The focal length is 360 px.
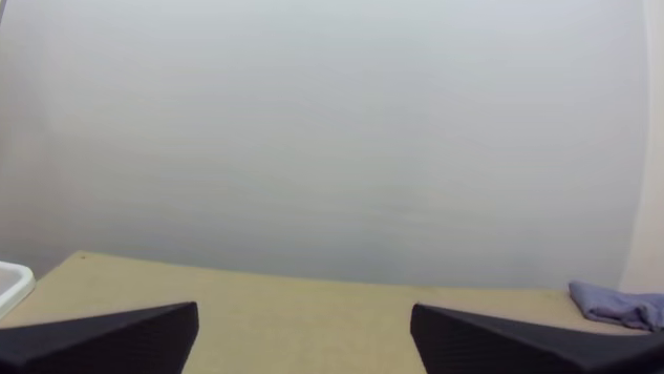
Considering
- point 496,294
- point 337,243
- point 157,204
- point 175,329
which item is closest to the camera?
point 175,329

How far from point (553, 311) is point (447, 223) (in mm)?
313

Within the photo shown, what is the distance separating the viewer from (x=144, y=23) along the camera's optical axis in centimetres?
57.0

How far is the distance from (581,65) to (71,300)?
1.15 metres

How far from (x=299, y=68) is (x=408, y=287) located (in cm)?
42.4

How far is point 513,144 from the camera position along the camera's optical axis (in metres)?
0.76

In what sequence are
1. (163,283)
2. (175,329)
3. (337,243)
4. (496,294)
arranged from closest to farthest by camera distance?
(175,329)
(163,283)
(496,294)
(337,243)

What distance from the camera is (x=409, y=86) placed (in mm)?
690

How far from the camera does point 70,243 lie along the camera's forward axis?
597 mm

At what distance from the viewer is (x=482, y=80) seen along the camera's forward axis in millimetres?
718

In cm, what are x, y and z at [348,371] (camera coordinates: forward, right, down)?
(30.8, 1.8, 17.2)

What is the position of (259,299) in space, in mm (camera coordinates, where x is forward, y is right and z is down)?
(408, -85, 133)

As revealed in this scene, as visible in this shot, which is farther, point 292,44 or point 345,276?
point 345,276

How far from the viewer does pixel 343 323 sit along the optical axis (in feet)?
1.24

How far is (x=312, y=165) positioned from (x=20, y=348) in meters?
0.64

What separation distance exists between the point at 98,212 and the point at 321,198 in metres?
0.45

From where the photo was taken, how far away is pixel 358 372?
12.09 inches

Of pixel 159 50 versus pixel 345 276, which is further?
pixel 345 276

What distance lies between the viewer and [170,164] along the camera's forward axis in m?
0.62

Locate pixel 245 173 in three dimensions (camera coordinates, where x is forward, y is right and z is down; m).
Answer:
(0.654, -0.158, -0.025)

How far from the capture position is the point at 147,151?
2.002ft

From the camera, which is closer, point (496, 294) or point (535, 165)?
point (496, 294)

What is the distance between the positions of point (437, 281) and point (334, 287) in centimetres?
39.1
